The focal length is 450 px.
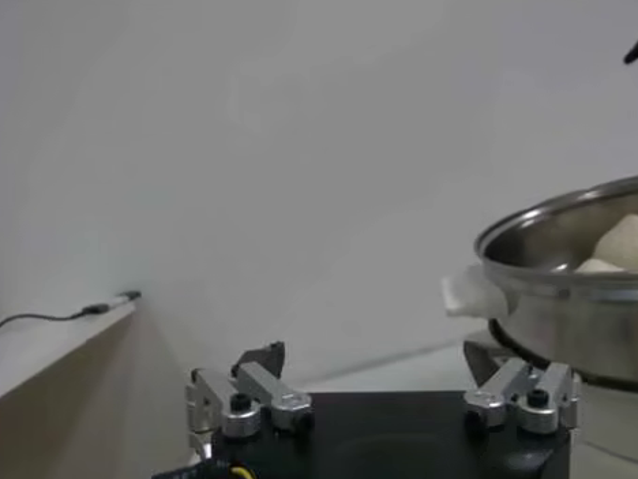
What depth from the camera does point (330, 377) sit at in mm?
723

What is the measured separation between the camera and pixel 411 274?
2.245ft

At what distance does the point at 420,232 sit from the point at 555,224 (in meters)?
0.245

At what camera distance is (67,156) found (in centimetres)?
71.4

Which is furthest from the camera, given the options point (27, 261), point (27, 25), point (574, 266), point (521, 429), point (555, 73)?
point (27, 261)

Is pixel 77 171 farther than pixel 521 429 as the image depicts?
Yes

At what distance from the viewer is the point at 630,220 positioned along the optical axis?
38.4cm

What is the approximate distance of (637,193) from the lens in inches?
17.01

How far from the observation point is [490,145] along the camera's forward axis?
2.077 feet

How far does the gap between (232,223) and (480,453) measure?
0.604m

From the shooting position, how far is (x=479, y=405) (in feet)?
0.495

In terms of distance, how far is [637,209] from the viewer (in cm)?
43.4

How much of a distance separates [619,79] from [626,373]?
1.711ft

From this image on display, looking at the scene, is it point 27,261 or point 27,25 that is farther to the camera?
point 27,261

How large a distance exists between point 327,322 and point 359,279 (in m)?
0.088

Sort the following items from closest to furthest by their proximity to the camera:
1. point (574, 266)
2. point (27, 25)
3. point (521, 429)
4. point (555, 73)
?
point (521, 429) < point (574, 266) < point (555, 73) < point (27, 25)

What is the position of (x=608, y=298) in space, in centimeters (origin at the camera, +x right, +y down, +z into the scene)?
(16.2, 3.3, 23.7)

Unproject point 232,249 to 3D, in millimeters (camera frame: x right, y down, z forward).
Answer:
(-133, 15, 709)

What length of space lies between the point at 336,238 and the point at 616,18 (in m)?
0.495

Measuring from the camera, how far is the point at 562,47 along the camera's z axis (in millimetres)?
596

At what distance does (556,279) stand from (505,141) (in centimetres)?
42.5

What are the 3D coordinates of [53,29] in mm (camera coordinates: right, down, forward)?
(-385, -306, 681)
